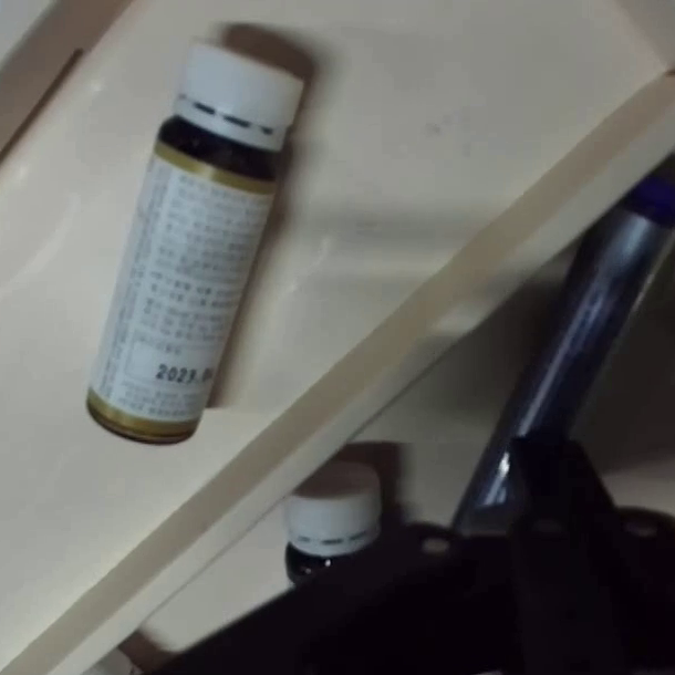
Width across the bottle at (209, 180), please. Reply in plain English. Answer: Something like 2.3 cm.
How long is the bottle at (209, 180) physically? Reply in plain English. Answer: Roughly 7.6 cm at its longest.
